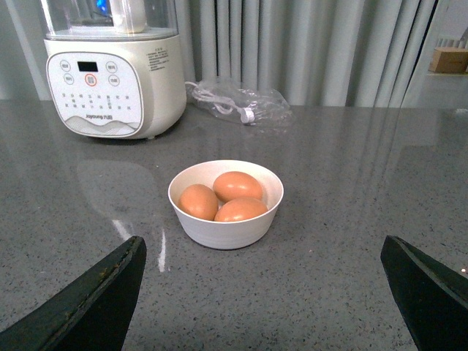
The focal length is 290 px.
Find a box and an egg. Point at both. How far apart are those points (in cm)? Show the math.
Box: at (446, 63), depth ≈ 67.9 cm
Egg: at (197, 200), depth ≈ 29.3 cm
Difference across the image ≈ 61.1 cm
Depth difference = 67.9 - 29.3 = 38.6 cm
Distance = √(difference across the image² + depth difference²) = √(61.1² + 38.6²) = 72.3 cm
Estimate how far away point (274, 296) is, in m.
0.243
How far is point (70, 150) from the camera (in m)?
0.488
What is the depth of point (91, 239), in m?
0.301
